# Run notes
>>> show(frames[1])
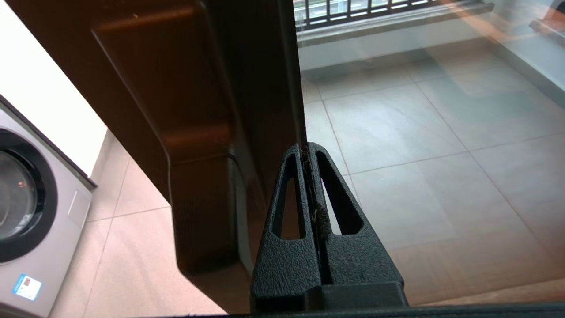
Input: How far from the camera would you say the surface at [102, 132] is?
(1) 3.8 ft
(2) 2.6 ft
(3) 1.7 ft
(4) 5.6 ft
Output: (4)
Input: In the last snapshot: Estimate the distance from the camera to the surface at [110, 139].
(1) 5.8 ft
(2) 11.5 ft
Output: (1)
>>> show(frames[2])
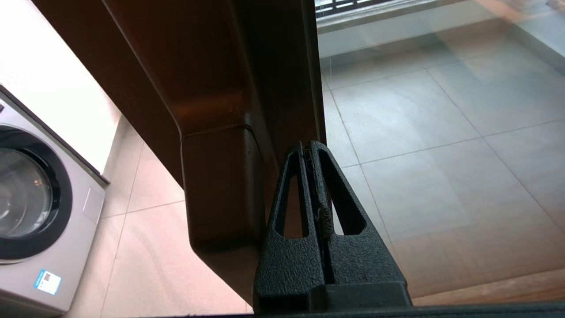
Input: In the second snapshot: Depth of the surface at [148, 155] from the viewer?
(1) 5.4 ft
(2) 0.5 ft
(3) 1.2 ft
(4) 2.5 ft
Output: (1)
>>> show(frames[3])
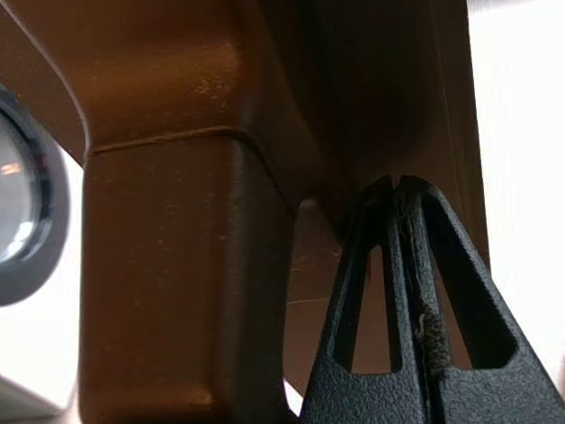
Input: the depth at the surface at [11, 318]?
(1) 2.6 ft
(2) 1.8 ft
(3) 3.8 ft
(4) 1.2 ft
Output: (3)
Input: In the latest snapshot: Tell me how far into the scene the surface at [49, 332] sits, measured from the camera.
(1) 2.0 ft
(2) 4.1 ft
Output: (2)
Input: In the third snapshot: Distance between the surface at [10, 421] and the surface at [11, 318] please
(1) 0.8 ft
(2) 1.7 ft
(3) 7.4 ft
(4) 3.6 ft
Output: (1)
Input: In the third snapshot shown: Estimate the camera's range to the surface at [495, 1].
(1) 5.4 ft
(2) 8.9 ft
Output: (1)
